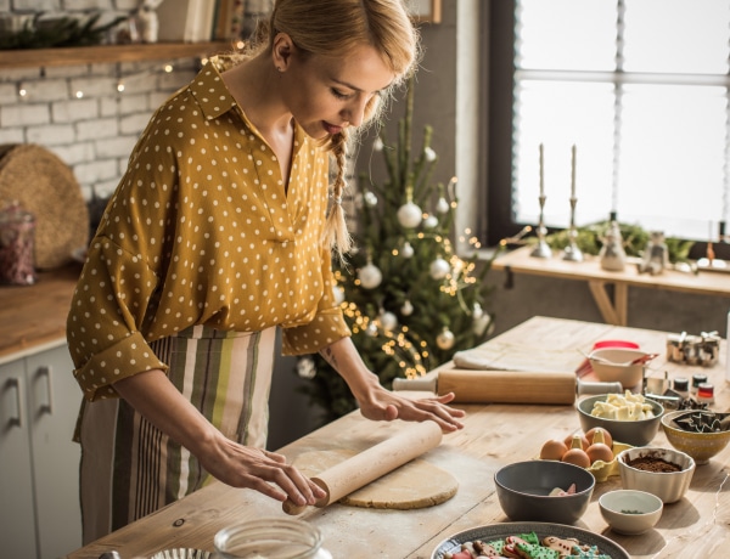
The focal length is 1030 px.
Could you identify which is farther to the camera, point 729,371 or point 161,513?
point 729,371

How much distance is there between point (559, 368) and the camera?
7.83ft

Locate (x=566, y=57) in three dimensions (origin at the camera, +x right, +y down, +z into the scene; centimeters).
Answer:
(78, -86, 400)

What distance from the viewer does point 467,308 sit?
3793 mm

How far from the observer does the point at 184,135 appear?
69.7 inches

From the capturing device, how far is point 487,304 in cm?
404

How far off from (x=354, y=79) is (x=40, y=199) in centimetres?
219

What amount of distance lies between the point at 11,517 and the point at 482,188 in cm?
222

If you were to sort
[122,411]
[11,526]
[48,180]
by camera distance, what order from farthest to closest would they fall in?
1. [48,180]
2. [11,526]
3. [122,411]

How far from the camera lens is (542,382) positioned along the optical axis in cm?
219

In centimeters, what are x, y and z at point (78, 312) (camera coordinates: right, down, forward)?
(-47, 5, 167)

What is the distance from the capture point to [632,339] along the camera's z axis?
2654mm

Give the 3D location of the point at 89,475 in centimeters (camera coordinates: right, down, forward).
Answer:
(-56, 40, 211)

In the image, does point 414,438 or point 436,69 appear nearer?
point 414,438

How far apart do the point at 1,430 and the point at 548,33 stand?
248 centimetres

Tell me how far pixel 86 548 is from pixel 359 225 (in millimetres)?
2795

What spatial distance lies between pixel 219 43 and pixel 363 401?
2.36 metres

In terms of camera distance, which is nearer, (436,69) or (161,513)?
(161,513)

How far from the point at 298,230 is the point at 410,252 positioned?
65.1 inches

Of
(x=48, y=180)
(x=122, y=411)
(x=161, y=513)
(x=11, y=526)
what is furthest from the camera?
(x=48, y=180)

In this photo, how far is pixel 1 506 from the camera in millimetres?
3000

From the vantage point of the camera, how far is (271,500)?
1.72 m

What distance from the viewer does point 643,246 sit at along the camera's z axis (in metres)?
3.76
